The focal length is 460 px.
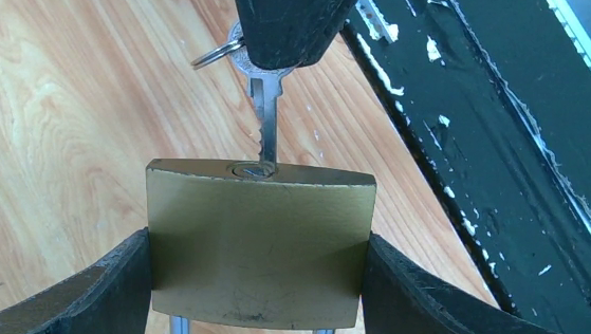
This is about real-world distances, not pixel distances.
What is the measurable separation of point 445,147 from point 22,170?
24.5 centimetres

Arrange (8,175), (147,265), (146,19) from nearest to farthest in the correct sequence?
1. (147,265)
2. (8,175)
3. (146,19)

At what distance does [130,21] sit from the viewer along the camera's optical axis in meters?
0.267

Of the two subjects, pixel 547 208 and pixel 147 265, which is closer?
pixel 147 265

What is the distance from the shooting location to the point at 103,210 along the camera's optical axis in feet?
0.816

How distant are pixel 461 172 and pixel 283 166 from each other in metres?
0.171

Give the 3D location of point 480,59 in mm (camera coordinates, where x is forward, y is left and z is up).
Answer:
(288, -111, 65)

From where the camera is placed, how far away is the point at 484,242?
27.3 cm

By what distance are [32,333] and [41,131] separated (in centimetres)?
21.8

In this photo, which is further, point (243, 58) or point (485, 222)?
point (485, 222)

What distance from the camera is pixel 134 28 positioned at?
26.7 cm

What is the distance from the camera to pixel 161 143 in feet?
0.848

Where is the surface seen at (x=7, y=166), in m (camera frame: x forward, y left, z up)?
(0.246, 0.162, 0.001)

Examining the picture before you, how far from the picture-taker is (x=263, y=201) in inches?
4.99

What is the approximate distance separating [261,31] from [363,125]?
0.173 meters

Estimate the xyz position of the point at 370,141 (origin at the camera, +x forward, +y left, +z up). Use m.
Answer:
(0.273, -0.043, 0.015)

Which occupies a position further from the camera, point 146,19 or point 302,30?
point 146,19

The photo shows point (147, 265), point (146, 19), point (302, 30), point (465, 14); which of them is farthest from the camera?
point (465, 14)

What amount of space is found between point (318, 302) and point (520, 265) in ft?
0.608

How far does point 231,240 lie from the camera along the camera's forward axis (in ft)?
0.427

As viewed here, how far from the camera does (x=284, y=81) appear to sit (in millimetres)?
272

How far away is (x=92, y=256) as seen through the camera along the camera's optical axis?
24.4cm

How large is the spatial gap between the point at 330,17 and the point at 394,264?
6.2cm
